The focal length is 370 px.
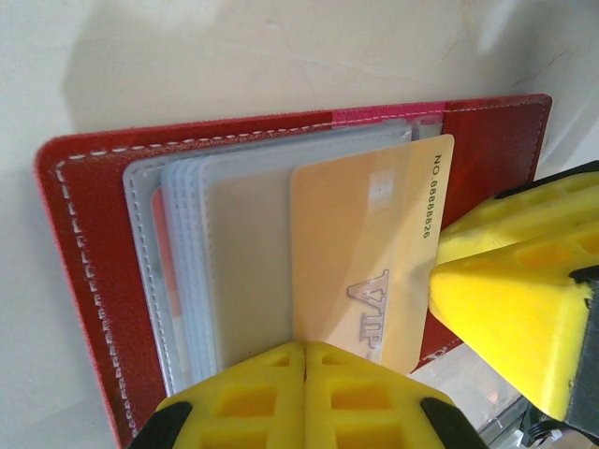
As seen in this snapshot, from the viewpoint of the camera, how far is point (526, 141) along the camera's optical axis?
0.450 ft

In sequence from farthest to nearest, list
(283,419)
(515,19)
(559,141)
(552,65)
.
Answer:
1. (559,141)
2. (552,65)
3. (515,19)
4. (283,419)

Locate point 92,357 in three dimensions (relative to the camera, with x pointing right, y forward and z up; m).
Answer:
(-0.042, 0.073, -0.027)

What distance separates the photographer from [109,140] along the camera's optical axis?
0.204 feet

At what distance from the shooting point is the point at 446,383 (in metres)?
0.18

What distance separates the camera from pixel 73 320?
70mm

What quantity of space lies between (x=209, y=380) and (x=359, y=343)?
1.94 inches

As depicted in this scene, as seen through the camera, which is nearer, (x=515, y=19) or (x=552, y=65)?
(x=515, y=19)

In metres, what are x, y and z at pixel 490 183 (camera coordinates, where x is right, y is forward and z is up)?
(0.069, 0.131, 0.014)

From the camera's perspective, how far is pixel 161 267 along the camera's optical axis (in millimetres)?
71

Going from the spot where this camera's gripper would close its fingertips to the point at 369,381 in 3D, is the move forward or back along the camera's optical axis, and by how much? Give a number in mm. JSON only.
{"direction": "back", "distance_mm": 23}

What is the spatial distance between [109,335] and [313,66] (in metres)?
0.07

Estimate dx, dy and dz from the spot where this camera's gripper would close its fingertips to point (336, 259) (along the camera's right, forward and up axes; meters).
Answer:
(0.007, -0.006, 0.026)

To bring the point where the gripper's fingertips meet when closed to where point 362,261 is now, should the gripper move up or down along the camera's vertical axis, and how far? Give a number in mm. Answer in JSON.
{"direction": "up", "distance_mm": 25}

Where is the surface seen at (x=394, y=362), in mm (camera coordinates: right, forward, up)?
(32, 123, -46)

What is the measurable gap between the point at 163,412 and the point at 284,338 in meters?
0.03

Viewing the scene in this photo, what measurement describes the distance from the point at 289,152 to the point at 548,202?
87 millimetres

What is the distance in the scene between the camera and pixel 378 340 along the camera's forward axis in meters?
0.11

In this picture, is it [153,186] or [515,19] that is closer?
[153,186]

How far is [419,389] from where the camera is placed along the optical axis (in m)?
0.07

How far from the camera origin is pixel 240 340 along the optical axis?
7.9cm

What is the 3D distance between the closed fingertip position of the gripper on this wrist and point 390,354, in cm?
3.9

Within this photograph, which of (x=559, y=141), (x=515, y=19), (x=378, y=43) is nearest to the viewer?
(x=378, y=43)

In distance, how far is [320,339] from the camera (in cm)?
9.5

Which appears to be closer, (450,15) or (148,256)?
(148,256)

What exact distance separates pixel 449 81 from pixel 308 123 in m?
0.05
